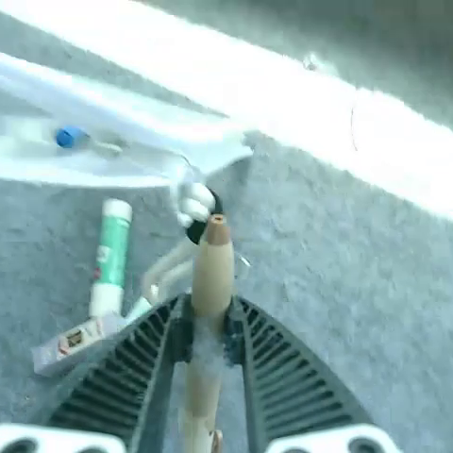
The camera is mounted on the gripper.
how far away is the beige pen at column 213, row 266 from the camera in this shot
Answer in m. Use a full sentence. Looking through the camera, the beige pen at column 213, row 266 is about 0.115 m away.
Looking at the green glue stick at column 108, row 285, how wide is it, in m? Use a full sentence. The width across the green glue stick at column 108, row 285 works out to 0.019 m.
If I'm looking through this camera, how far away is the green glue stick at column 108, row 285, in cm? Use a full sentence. The z-distance from the camera to the green glue stick at column 108, row 285 is 28.2 cm.
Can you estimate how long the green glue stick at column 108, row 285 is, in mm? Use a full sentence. Measured end to end, the green glue stick at column 108, row 285 is approximately 80 mm.
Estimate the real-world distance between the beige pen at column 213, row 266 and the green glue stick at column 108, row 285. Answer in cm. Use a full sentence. Measured point to point, the beige pen at column 213, row 266 and the green glue stick at column 108, row 285 are 18.7 cm apart.
